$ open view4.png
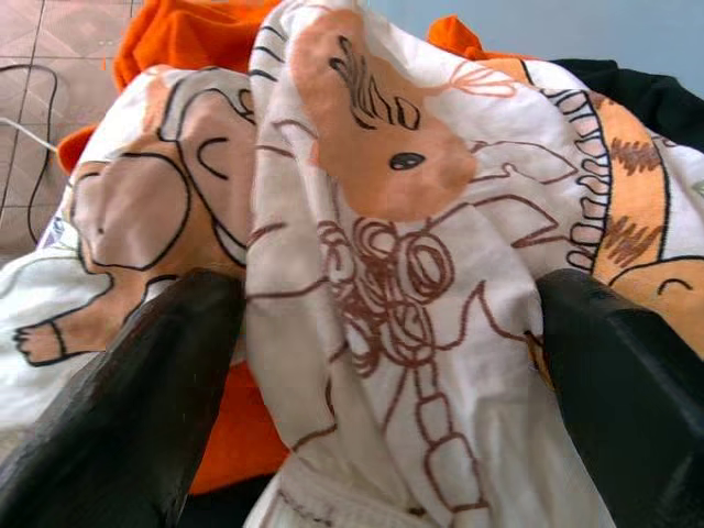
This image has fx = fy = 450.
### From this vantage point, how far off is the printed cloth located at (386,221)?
98 mm.

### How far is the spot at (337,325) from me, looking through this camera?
86 mm.

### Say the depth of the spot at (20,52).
893 mm.

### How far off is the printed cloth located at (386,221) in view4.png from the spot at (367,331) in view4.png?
25 mm.

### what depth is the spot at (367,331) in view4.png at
88 mm.

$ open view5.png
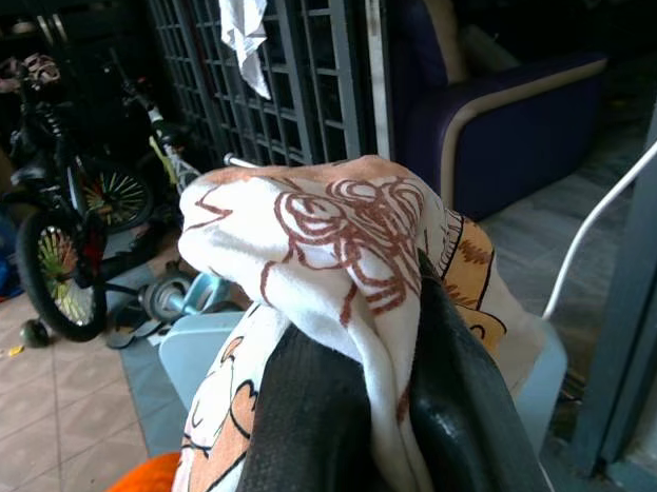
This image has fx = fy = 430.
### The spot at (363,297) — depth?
61 mm.

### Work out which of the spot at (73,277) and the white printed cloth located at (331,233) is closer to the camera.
The white printed cloth located at (331,233).

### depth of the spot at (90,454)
1042 mm.

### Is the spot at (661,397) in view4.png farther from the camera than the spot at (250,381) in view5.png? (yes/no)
No.

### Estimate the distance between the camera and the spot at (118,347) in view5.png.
1310 mm.

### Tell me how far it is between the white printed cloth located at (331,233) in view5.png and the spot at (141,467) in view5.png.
319 mm.

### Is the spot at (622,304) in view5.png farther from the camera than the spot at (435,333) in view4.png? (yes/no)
Yes.

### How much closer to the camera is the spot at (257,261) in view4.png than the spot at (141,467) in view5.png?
217 mm.

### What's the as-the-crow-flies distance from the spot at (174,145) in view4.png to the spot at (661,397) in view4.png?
99 mm.

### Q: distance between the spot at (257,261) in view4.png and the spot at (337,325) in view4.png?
21 mm.

